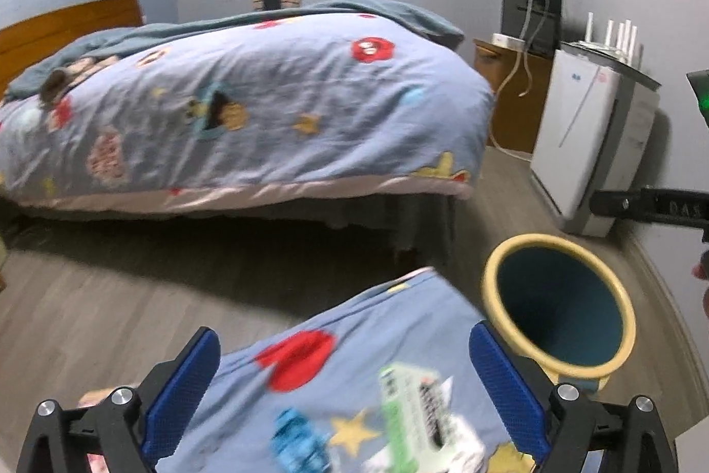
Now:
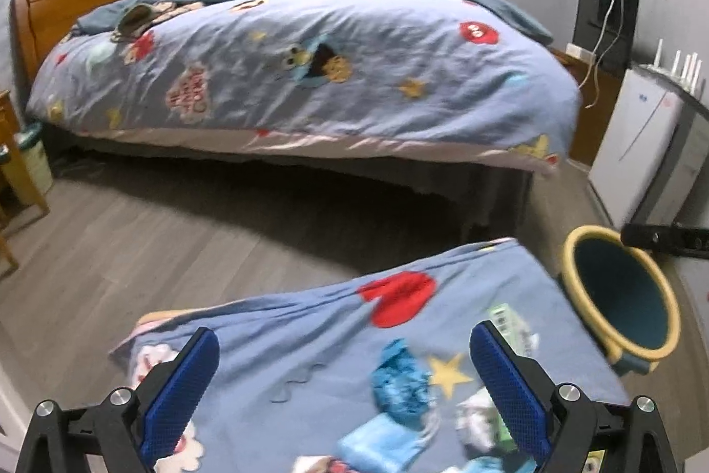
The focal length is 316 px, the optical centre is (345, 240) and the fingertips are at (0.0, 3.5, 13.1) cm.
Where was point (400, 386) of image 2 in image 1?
[293, 454]
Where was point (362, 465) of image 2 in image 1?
out of view
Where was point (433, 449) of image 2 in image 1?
out of view
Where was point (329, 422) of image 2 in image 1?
out of view
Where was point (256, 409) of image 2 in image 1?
out of view
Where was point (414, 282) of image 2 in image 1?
[311, 341]
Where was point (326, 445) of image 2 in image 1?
out of view
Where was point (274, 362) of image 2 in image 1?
[187, 434]
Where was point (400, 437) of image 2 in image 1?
out of view
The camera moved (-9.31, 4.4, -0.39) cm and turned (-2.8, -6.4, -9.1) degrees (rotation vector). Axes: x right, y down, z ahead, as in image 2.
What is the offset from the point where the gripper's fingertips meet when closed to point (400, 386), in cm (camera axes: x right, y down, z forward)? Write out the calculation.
In image 1: (293, 454)
Lens distortion: too large to triangulate
Estimated depth ≈ 23.8 cm
Right of the camera ≈ 4.5 cm
Down from the camera ≈ 12.1 cm
From the fingertips = (right, down, depth) − fingertips = (4.5, 12.1, 23.8) − (0.0, 3.5, 13.1) = (4.5, 8.6, 10.7) cm
Is that point where the fingertips would close? no
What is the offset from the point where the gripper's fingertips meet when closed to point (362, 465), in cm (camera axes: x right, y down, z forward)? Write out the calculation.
In image 1: out of view, so can't triangulate
Estimated depth ≈ 19.1 cm
Right of the camera ≈ 1.3 cm
Down from the camera ≈ 16.7 cm
From the fingertips = (right, down, depth) − fingertips = (1.3, 16.7, 19.1) − (0.0, 3.5, 13.1) = (1.3, 13.2, 6.0) cm
Is that point where the fingertips would close? no
